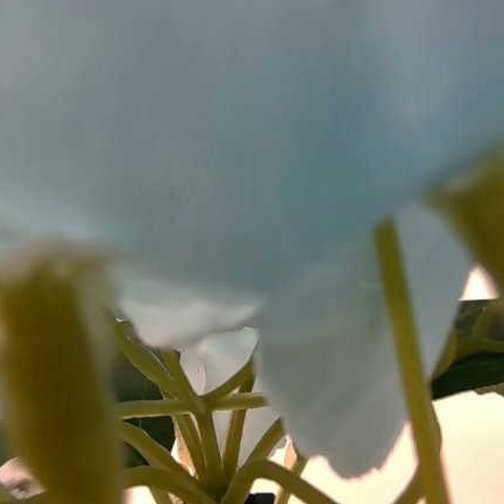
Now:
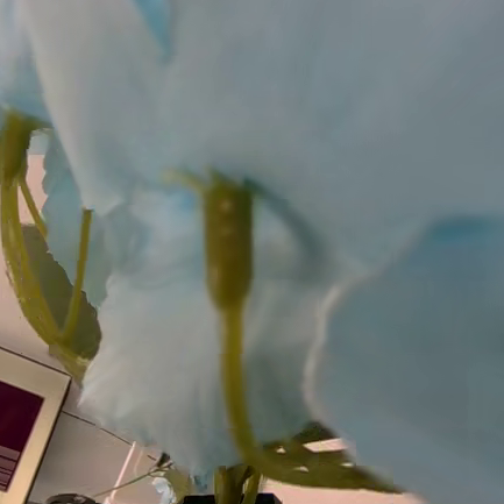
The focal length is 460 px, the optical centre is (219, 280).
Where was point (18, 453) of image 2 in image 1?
out of view
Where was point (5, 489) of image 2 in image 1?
out of view
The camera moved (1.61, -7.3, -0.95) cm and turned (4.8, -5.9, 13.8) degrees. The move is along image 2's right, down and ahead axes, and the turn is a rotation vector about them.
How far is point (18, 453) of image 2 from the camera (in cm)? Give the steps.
In image 1: out of view, so can't triangulate
Depth ≈ 189.7 cm
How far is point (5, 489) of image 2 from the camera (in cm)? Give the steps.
In image 1: out of view, so can't triangulate
Depth ≈ 181.3 cm
